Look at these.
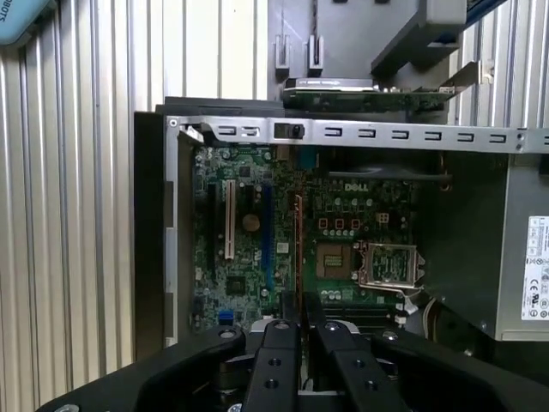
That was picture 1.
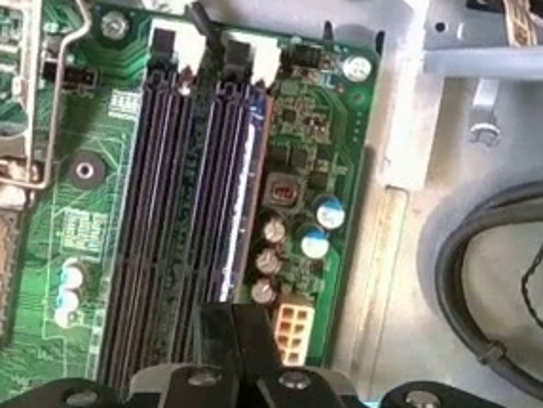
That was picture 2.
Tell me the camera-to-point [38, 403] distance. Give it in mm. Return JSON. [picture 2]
{"value_mm": 108}
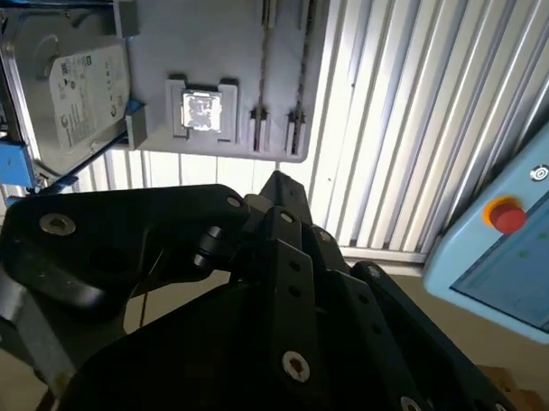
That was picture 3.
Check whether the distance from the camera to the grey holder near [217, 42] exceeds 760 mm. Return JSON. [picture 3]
{"value": false}
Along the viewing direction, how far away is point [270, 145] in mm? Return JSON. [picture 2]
{"value_mm": 223}
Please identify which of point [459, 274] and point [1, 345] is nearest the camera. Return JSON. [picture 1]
{"value": "point [459, 274]"}
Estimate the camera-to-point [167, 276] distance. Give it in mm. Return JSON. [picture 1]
{"value_mm": 230}
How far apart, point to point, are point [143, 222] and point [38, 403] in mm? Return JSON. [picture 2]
{"value_mm": 113}
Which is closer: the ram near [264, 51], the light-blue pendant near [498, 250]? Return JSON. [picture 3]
{"value": "ram"}
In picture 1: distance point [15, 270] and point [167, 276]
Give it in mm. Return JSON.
{"value_mm": 287}
